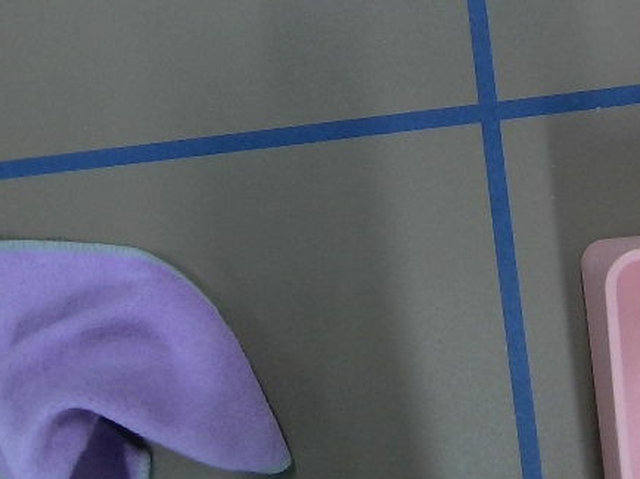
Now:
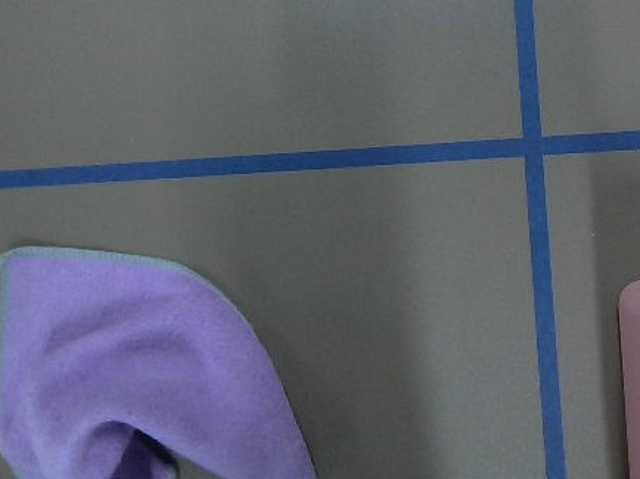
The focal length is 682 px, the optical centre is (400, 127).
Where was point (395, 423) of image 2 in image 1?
[365, 396]
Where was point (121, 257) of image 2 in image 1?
[82, 246]
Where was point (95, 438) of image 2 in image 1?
[57, 426]
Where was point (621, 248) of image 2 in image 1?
[582, 209]
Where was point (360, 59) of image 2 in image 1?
[311, 33]
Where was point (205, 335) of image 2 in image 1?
[169, 319]
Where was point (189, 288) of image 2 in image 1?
[151, 273]
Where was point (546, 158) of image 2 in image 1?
[502, 123]
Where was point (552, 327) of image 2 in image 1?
[516, 292]
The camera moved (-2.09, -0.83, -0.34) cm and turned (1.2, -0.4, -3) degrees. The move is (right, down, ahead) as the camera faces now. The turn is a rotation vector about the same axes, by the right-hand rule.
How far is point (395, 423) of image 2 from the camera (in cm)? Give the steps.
In image 1: (365, 396)
Lens distortion: small
Corrected for the turn = (365, 396) rotated by (-1.2, 0.4, 3) degrees = (355, 410)
Shift in x = 355 - 395 = -40 px
Pixels from centre = 355 - 400 = -45 px
Depth = (focal length * move right - pixels from centre * move ahead) / shift = (682 * (-2.09) - (-45) * (-0.34)) / (-40) = (-1425.38 - 15.3) / (-40) = -1440.68 / (-40) = 36.0 cm
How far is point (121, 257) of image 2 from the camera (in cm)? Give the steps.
In image 1: (82, 246)
Lens distortion: small
Corrected for the turn = (82, 246) rotated by (-1.2, 0.4, 3) degrees = (80, 244)
Shift in x = 80 - 121 = -41 px
Pixels from centre = 80 - 400 = -320 px
Depth = (focal length * move right - pixels from centre * move ahead) / shift = (682 * (-2.09) - (-320) * (-0.34)) / (-41) = (-1425.38 - 108.8) / (-41) = -1534.18 / (-41) = 37.4 cm
